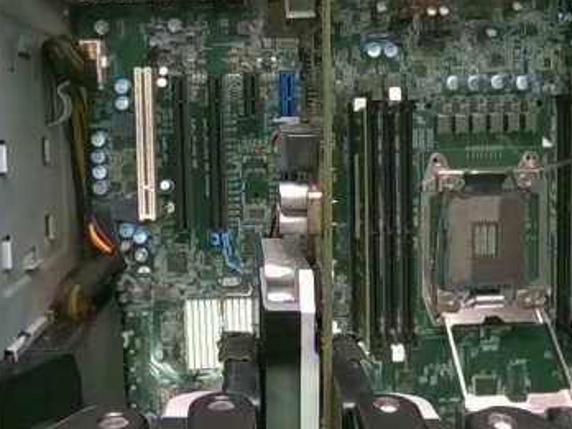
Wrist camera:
In three-dimensional space, how far apart are the edge-on gpu at column 288, row 400 and the spot at pixel column 485, row 133?
A. 0.13 metres
B. 1.34 metres
C. 0.29 metres
D. 0.62 metres
C
In three-dimensional space, how far apart are the spot at pixel column 434, row 227 and the spot at pixel column 186, row 148?
A. 0.27 metres
B. 0.09 metres
C. 0.05 metres
D. 0.15 metres
D
In three-dimensional space, how far apart are the spot at pixel column 68, row 23 and the spot at pixel column 428, row 423?
A. 0.31 metres
B. 0.19 metres
C. 0.49 metres
A
In three-dimensional space, how far apart are the spot at pixel column 500, row 357 and the spot at pixel column 539, row 332? A rough figure will do.
0.03 metres
